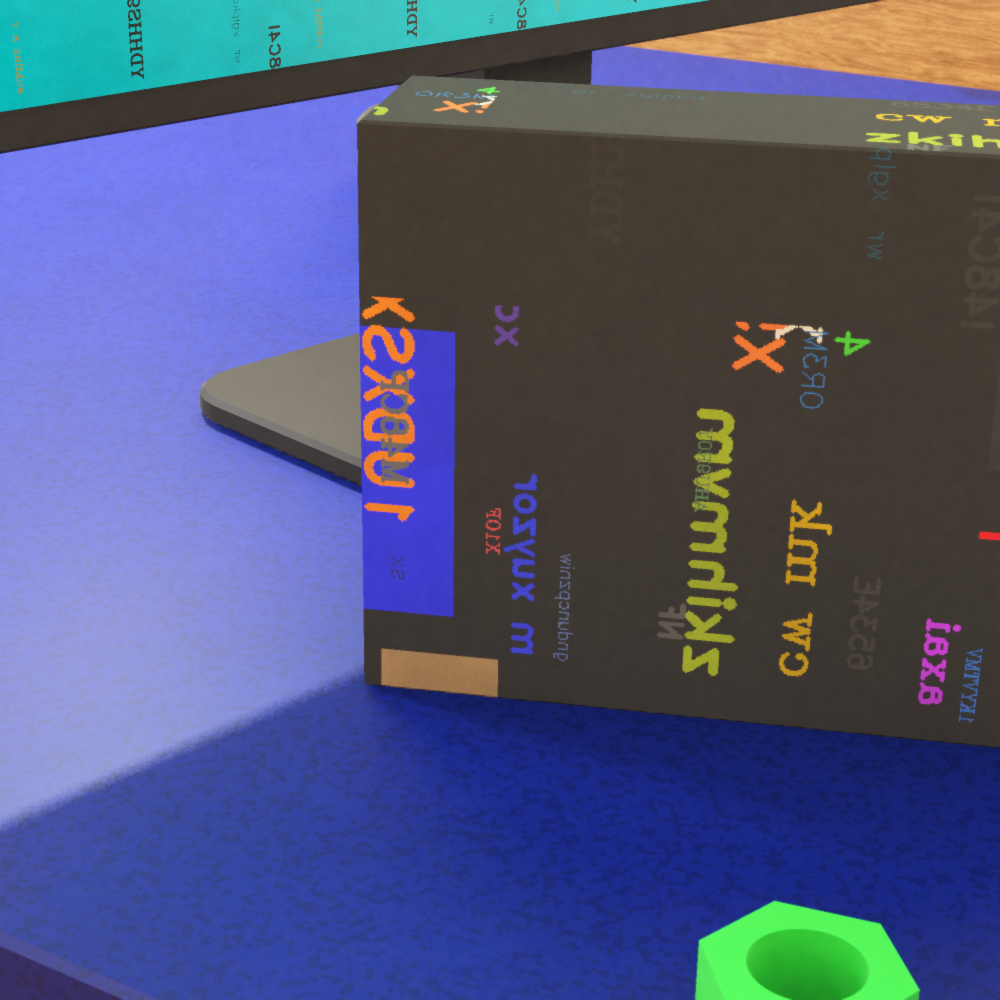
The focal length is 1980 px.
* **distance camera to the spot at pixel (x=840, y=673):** 51.4 centimeters
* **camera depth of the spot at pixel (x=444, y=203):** 48.4 centimeters
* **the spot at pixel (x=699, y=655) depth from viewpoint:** 51.9 centimeters
